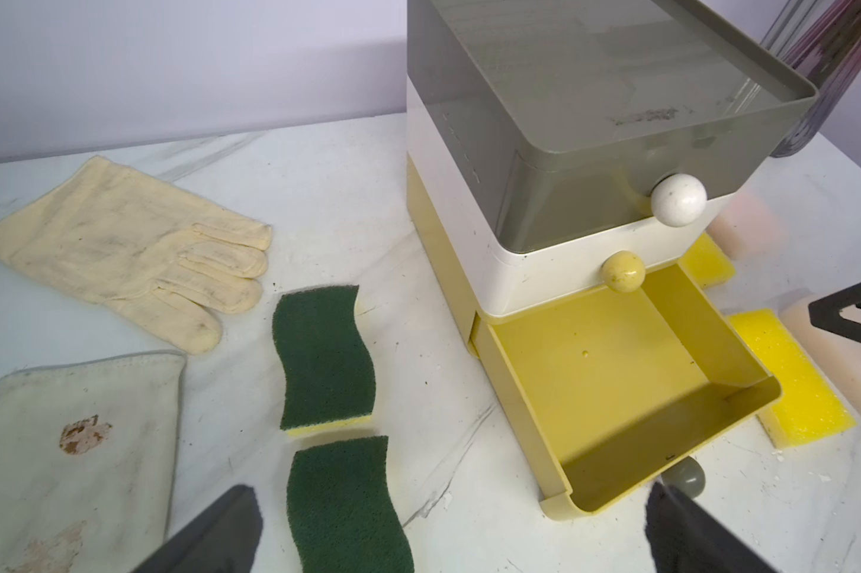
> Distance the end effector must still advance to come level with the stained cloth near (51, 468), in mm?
Approx. 131 millimeters
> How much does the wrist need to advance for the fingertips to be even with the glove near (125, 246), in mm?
Approx. 288 millimeters
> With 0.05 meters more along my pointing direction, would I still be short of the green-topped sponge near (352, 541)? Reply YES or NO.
YES
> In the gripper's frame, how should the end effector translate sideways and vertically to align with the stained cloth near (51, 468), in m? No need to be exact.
Left: 0.28 meters, then down: 0.15 meters
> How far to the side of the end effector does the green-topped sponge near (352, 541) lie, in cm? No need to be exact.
Left: 7 centimeters
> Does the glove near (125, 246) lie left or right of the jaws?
Left
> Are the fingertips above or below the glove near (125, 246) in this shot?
Below
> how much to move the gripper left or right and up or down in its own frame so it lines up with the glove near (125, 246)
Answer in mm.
Left: 312 millimeters, then down: 55 millimeters
